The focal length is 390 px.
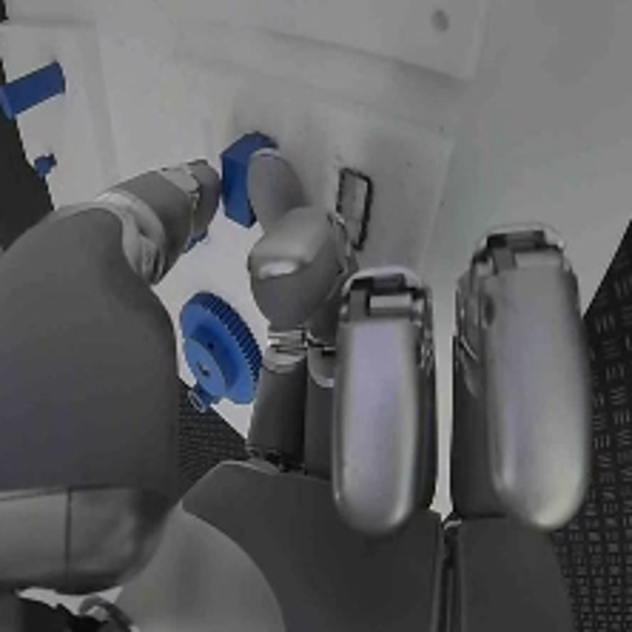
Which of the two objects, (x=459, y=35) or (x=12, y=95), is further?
(x=12, y=95)

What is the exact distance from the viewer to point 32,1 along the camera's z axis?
162mm

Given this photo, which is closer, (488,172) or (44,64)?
(488,172)

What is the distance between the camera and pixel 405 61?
88mm

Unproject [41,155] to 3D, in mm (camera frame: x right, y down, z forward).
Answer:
(-211, -97, 233)

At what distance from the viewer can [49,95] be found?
6.38 inches

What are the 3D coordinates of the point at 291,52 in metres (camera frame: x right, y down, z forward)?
(-0.006, -0.066, 0.108)

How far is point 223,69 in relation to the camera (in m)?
0.122

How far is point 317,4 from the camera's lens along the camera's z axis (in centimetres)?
9.1

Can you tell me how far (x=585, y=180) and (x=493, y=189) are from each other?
0.082 ft

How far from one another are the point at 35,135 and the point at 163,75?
0.169 meters

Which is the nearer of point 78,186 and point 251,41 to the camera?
point 251,41

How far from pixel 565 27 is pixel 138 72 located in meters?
0.165

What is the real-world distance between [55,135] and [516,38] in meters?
0.259

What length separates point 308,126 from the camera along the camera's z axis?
0.116 meters

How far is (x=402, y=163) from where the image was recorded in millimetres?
107

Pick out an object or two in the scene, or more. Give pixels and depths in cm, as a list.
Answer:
- small blue peg [243,177]: 11.8 cm

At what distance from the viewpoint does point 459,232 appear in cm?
11.2
